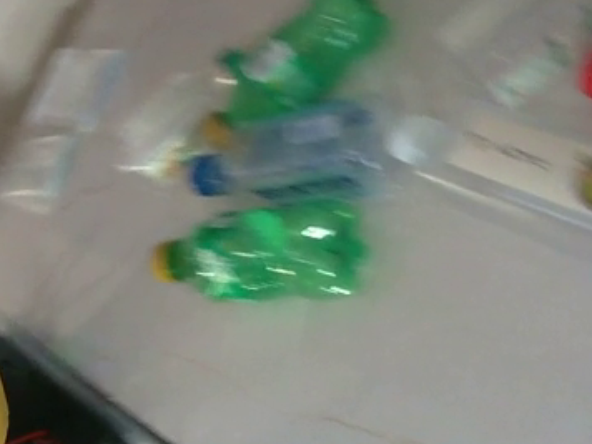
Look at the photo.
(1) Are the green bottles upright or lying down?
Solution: Lying down
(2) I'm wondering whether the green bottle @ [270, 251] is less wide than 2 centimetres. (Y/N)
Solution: N
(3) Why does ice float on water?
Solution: Ice floats because it is less dense than liquid water.
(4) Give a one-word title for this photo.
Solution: Bottles
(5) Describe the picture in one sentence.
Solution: A blurry view of green and clear bluish plastic bottles lying on a pale surface, with other clear plastic items around them.
